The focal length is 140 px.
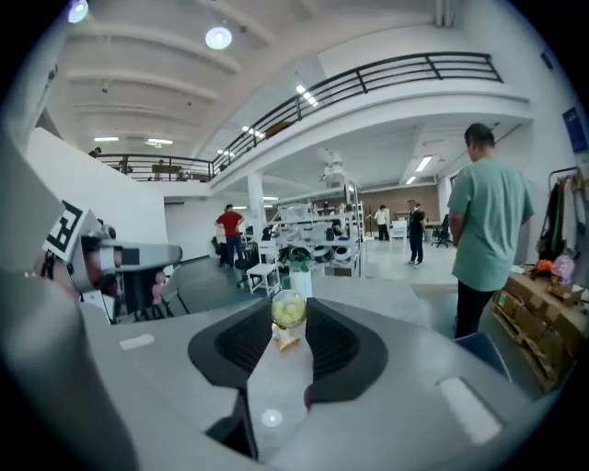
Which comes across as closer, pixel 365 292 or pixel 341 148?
pixel 365 292

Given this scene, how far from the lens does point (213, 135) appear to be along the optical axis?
449.4 cm

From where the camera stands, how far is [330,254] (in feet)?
8.088

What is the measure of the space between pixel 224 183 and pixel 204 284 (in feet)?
9.453

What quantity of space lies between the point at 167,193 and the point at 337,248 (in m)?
4.941

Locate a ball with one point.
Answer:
(290, 310)

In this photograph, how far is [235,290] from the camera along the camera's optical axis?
8.054 ft

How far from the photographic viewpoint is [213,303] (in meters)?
2.015

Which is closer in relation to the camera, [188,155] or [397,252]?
[397,252]

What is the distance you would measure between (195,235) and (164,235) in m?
2.965

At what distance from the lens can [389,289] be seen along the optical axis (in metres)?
0.652

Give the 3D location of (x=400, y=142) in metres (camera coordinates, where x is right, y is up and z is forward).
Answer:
(2.320, 1.900, 2.196)

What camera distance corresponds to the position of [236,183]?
378.3cm

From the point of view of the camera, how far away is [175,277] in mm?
1357

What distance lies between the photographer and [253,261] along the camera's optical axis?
8.062 feet

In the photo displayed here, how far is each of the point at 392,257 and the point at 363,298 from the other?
4102mm

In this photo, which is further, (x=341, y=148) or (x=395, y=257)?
(x=395, y=257)

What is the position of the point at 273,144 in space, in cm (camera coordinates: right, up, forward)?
(-32.9, 165.1, 238.8)
